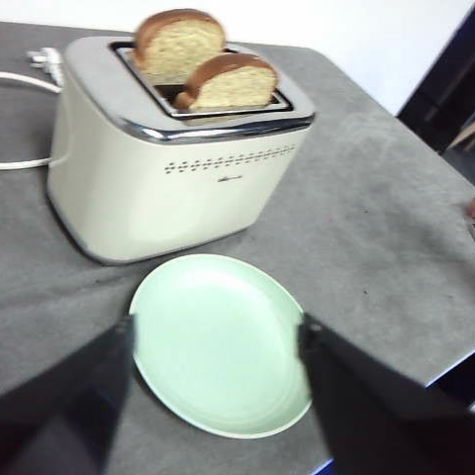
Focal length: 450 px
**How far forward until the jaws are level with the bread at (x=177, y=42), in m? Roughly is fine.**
0.35

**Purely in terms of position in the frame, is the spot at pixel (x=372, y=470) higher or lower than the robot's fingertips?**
lower

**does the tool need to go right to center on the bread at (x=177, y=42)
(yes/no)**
no

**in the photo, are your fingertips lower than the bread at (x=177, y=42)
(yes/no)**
yes

